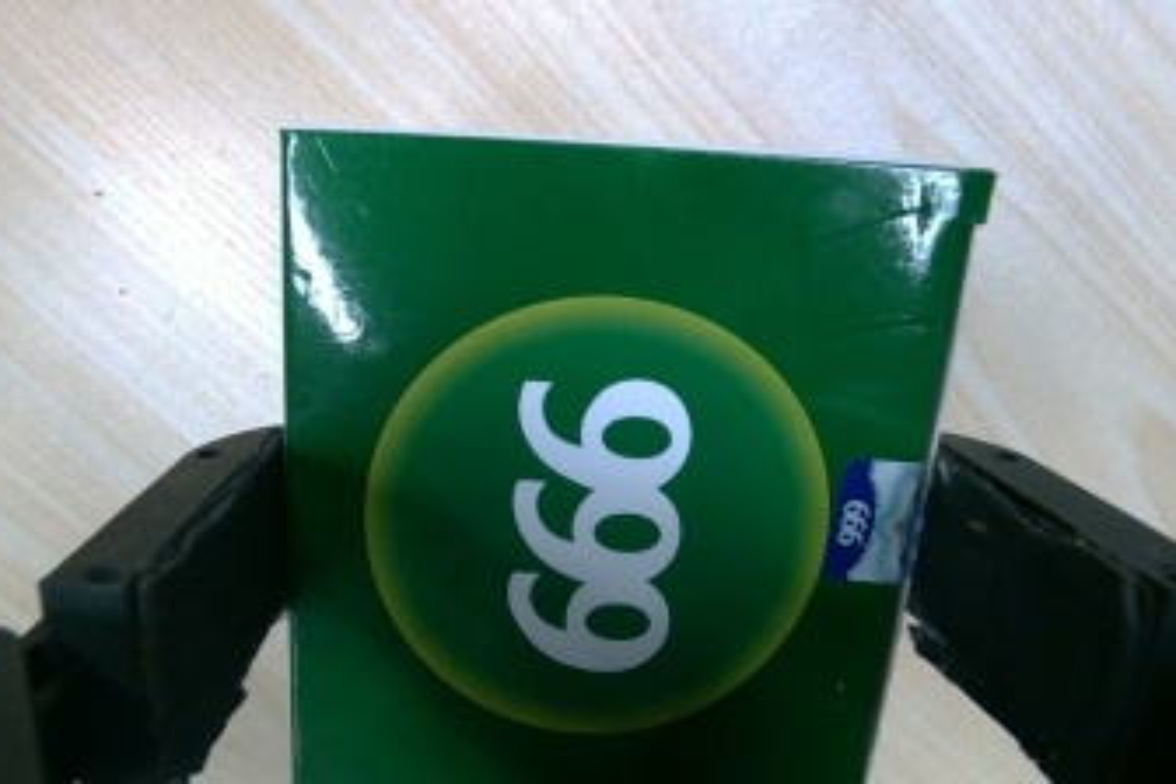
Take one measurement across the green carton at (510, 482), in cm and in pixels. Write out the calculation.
Actual span ≈ 6.4 cm
Endpoints: (287, 470), (919, 506)
Span in the image = √((919 - 287)² + (506 - 470)²) = 633 px
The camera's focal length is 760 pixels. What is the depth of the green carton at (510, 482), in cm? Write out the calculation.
Depth = focal length × actual span / span in the image = 760 × 6.4 / 633 = 7.7 cm
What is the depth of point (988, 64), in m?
0.146
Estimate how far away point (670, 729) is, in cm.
8.1
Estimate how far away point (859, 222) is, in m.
0.073
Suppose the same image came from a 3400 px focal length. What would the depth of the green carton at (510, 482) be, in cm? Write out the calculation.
Depth = focal length × actual span / span in the image = 3400 × 6.4 / 633 = 34.4 cm
